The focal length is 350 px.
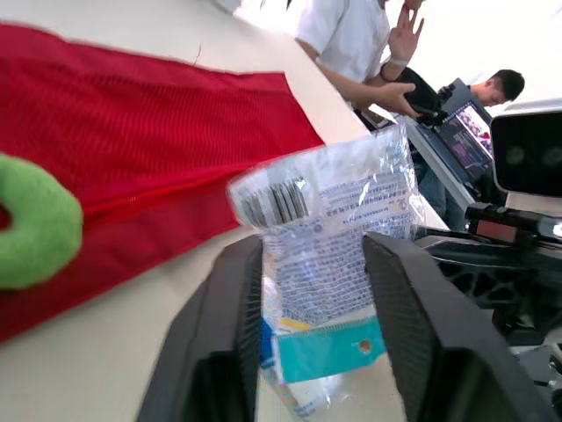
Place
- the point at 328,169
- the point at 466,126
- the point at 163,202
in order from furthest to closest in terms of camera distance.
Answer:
the point at 466,126, the point at 163,202, the point at 328,169

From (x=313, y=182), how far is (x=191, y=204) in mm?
135

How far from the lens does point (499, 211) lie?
0.532 feet

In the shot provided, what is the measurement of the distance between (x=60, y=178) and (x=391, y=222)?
16.3 centimetres

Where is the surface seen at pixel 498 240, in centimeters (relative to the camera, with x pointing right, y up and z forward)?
(9.7, -1.3, 15.3)

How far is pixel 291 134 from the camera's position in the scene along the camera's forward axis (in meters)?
0.391

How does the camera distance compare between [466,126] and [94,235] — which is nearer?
[94,235]

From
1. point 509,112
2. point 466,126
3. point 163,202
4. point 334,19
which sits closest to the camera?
point 509,112

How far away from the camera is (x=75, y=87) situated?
0.216m

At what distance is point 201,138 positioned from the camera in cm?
27.5

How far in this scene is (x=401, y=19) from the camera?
0.951 meters

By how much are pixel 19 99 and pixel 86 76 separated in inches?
2.10

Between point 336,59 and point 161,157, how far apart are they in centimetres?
83.5

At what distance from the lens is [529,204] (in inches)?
6.16

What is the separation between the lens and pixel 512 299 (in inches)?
5.48

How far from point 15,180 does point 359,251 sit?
0.458 ft

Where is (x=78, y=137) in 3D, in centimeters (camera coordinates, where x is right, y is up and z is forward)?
(-11.7, 4.3, 19.7)

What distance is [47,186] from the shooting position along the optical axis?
145 millimetres

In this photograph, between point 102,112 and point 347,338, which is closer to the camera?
point 347,338

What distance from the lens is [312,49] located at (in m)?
0.822

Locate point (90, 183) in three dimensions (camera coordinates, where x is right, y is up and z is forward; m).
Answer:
(-0.104, 0.015, 0.185)
